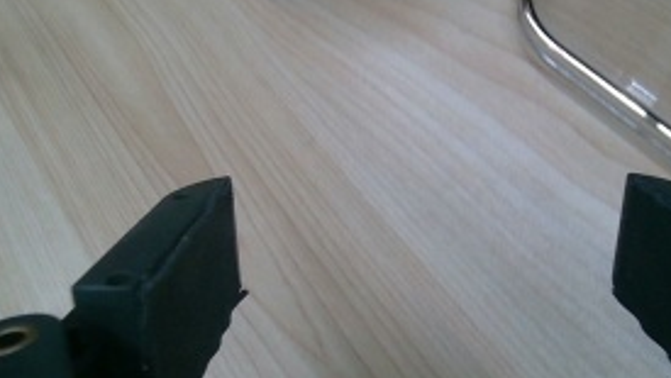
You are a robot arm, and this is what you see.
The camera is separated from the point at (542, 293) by 6 inches.
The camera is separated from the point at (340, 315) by 6 inches.
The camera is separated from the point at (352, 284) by 6 inches.
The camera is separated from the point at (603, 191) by 6 inches.
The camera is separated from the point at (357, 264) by 6 inches.
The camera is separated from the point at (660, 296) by 3 inches.
